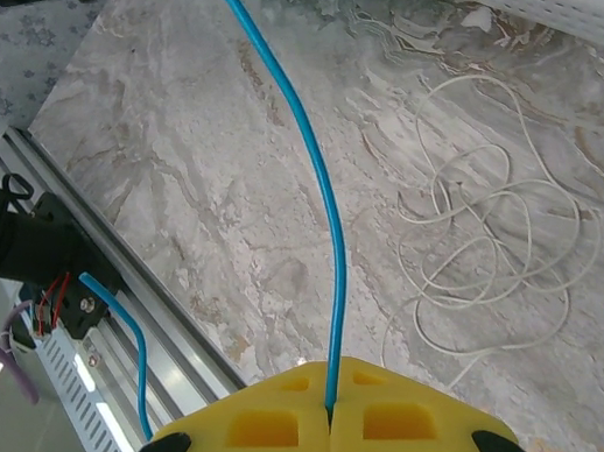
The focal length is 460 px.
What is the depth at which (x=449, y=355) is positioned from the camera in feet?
0.806

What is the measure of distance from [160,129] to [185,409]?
0.264 m

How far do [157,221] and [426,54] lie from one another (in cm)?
26.8

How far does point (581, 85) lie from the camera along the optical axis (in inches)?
9.63

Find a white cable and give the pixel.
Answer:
[492,245]

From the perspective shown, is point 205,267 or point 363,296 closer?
point 363,296

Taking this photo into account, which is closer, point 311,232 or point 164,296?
point 311,232

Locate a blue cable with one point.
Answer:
[306,139]

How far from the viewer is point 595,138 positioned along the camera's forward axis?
233mm

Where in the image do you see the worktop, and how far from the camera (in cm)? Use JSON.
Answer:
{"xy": [184, 174], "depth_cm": 41.5}

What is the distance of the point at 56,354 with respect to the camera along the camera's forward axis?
1.459 ft

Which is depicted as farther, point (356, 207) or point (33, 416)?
point (33, 416)

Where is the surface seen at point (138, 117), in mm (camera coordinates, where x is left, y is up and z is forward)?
(173, 116, 486)

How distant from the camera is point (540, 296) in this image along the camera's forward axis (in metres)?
0.228

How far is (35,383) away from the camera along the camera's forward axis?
1.497 ft

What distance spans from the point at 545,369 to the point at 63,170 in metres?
0.529

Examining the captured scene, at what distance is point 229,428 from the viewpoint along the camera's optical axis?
0.069m

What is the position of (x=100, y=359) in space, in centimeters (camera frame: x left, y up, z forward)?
(17.4, -11.6, 40.6)

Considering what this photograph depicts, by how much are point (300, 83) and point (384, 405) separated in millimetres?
330

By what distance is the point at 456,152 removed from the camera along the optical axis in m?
0.276
